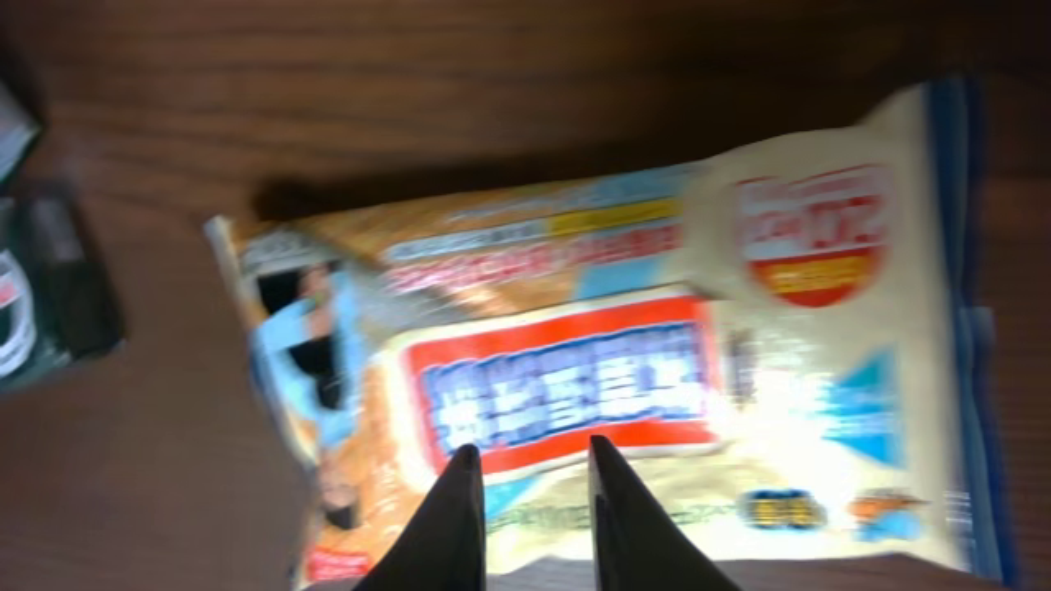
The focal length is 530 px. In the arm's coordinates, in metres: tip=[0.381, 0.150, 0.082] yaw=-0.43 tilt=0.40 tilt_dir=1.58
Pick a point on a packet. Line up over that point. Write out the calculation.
Packet: pixel (702, 311)
Spot straight below the gripper: (556, 402)
Gap right in the image ~ 0.039 m
Gap up in the image ~ 0.027 m
Image right, in the arm's axes = (cos(yaw), sin(yaw)) = (cos(-0.43), sin(-0.43)) = (0.909, -0.417)
Image up, in the arm's axes = (-sin(yaw), cos(yaw)) = (0.417, 0.909)
Move = gap right * image right + gap up * image up = 0.039 * (0.909, -0.417) + 0.027 * (0.417, 0.909) = (0.047, 0.008) m
Goal = tip + move = (0.381, 0.150) + (0.047, 0.008) = (0.428, 0.158) m
Distance to move = sqrt(0.047**2 + 0.008**2) = 0.048 m
Lined up already (within 0.02 m)? 0.048 >= 0.02, so no
